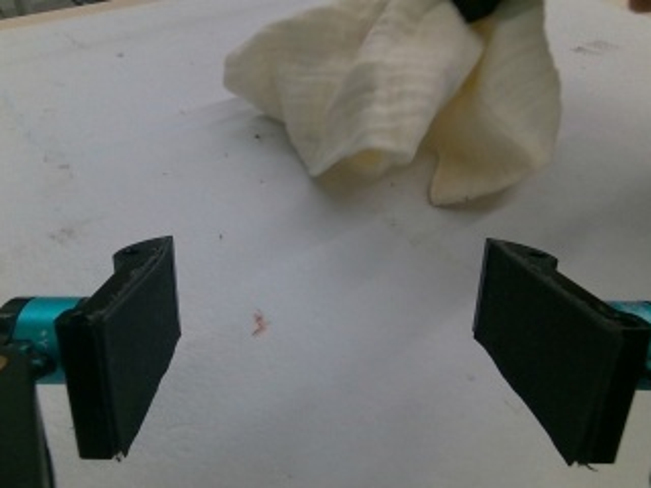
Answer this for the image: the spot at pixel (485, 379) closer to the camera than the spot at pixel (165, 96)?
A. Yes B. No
A. Yes
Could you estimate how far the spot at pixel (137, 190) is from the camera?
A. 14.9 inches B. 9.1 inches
B. 9.1 inches
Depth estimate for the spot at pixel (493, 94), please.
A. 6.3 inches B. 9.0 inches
B. 9.0 inches
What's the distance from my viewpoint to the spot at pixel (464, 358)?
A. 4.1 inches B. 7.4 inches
B. 7.4 inches
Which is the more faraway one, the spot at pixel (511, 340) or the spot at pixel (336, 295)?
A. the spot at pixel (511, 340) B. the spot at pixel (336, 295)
B. the spot at pixel (336, 295)
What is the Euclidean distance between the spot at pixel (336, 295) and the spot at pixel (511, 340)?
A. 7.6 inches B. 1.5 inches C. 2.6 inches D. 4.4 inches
D. 4.4 inches
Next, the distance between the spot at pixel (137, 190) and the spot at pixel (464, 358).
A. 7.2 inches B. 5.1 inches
A. 7.2 inches
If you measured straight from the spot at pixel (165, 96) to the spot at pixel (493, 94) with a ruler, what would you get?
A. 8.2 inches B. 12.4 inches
A. 8.2 inches
